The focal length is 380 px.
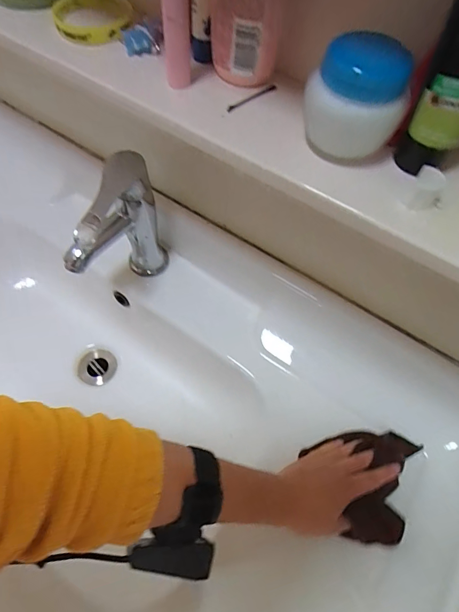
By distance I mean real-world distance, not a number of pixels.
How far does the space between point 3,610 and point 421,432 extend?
467 millimetres

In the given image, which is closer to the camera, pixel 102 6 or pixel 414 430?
pixel 102 6

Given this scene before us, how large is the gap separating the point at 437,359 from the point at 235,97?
14.86 inches

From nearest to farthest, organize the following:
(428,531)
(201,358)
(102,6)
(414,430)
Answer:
(102,6), (428,531), (414,430), (201,358)

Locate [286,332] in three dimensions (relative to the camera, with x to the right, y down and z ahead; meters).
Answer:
(0.079, 0.037, 0.528)

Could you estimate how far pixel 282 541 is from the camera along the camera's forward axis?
398 mm

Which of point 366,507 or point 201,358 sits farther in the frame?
point 201,358

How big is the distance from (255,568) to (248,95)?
44.0 centimetres

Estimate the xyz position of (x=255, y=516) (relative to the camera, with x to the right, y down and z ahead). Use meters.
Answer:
(0.024, 0.192, 0.345)

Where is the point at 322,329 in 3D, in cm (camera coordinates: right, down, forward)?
(12.7, 3.2, 51.4)

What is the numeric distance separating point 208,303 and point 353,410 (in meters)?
0.246

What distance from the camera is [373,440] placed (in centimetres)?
44.1

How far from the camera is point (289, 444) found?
0.503 m

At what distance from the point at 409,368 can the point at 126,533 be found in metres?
0.370

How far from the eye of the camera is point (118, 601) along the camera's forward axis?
370mm

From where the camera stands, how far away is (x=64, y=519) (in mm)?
238

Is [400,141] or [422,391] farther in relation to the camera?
[422,391]

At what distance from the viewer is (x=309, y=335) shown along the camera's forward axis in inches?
20.46

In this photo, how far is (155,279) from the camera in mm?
578

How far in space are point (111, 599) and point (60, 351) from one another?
414 millimetres

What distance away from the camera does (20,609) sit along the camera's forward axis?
1.142ft

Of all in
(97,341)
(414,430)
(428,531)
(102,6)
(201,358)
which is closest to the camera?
(102,6)

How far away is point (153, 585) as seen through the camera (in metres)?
0.381
